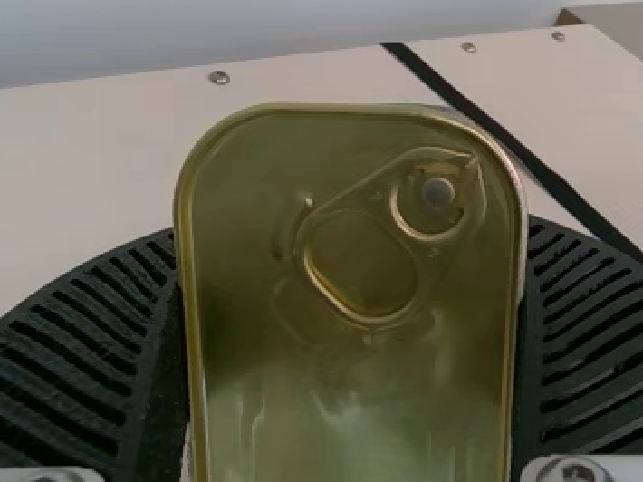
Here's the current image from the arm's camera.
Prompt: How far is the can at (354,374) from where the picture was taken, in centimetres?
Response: 11.3 centimetres

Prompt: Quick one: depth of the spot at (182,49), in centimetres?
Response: 54.3 centimetres

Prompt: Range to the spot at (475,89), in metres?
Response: 0.583 metres

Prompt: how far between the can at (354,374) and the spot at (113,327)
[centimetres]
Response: 3.7 centimetres

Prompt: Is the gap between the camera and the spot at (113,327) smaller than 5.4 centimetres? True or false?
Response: False

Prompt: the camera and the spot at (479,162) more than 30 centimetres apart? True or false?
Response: False

